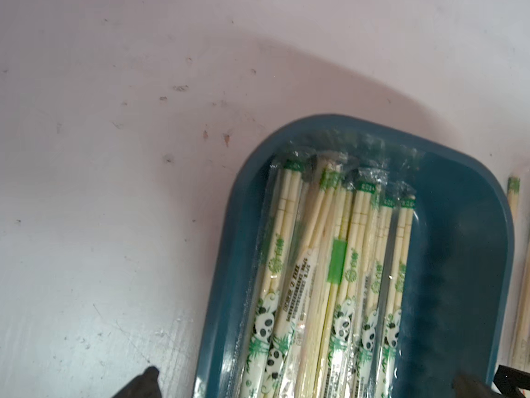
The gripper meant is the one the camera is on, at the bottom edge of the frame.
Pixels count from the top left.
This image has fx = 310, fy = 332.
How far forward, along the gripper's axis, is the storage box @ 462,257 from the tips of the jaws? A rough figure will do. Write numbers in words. ninety-eight millimetres
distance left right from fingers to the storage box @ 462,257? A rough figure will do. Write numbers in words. ninety-nine millimetres right
